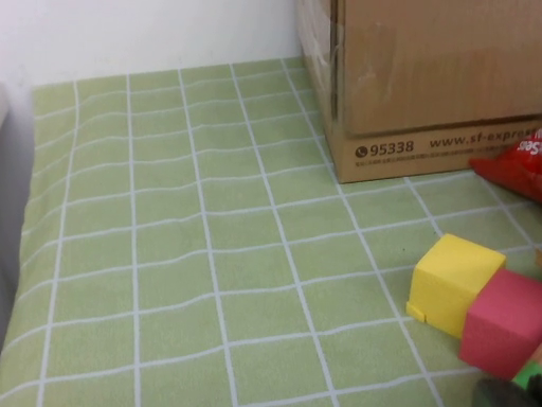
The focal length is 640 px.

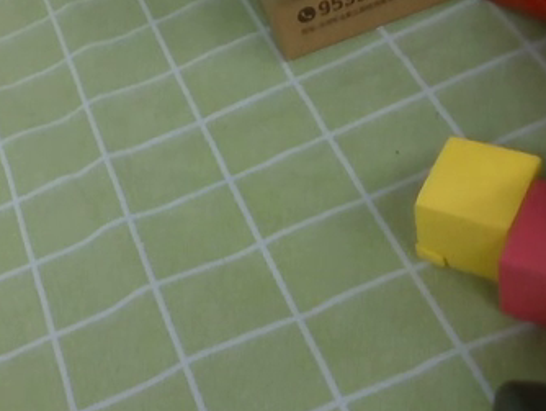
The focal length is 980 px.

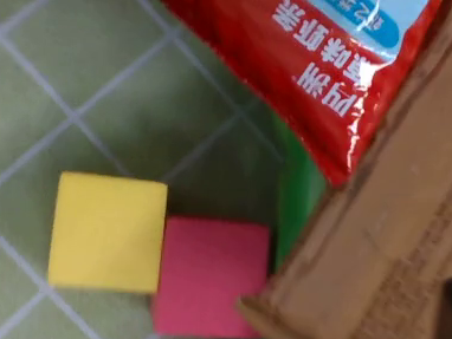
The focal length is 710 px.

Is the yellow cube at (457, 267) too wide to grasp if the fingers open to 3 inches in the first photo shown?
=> No.
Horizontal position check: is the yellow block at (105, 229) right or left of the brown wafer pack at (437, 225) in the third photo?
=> left
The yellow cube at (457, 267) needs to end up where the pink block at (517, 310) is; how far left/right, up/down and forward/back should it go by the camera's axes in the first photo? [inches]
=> right 0.8 / down 0.8 / back 1.0
